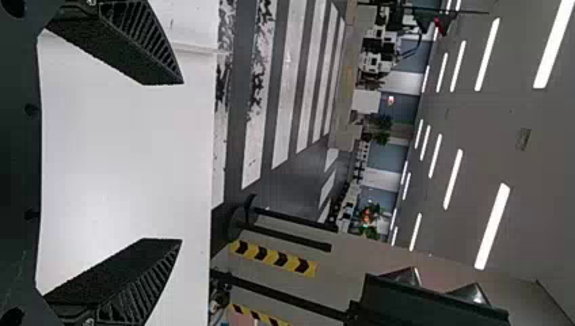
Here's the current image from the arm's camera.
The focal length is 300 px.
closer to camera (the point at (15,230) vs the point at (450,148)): the point at (15,230)
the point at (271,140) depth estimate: 3.18 m
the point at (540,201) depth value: 2.82 m
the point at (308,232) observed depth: 3.19 m
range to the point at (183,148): 0.56 m
